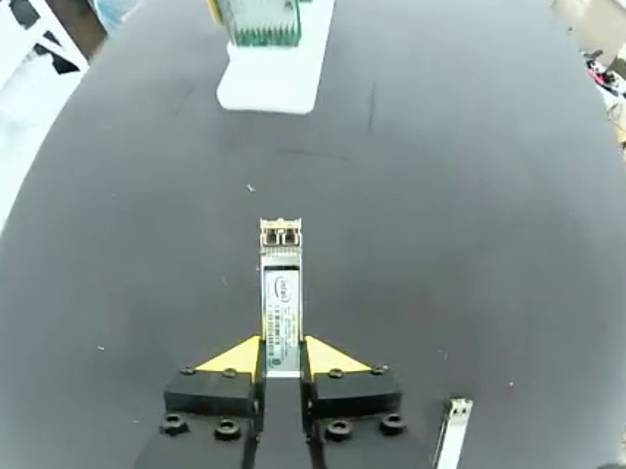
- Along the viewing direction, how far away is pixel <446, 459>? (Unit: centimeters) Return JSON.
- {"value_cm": 13.9}
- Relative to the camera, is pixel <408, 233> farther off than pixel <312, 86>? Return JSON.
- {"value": false}
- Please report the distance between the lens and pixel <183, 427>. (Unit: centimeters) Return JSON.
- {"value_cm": 6.0}
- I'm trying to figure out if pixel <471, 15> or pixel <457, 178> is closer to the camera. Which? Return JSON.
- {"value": "pixel <457, 178>"}
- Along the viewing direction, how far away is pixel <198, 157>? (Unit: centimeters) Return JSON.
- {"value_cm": 21.8}
